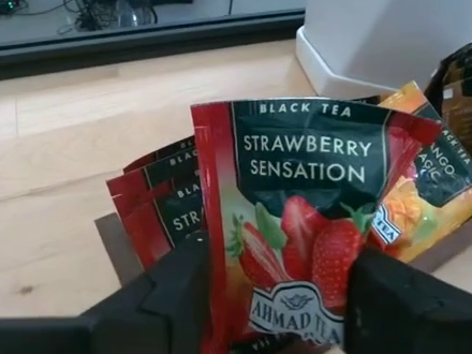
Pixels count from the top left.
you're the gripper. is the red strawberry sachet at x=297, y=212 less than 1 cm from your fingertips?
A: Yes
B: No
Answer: B
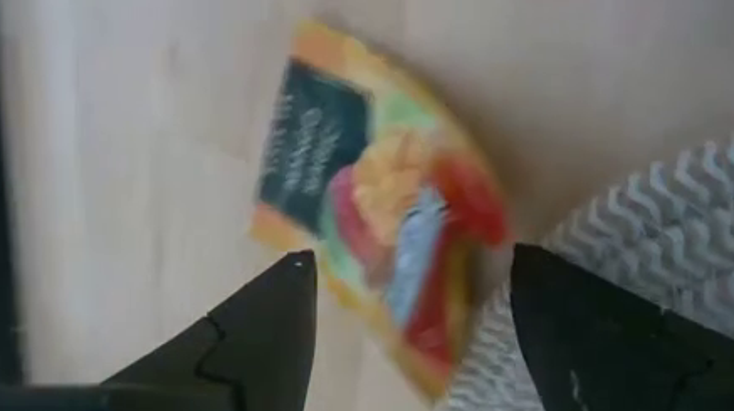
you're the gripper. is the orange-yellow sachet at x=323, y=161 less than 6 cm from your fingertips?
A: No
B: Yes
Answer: B
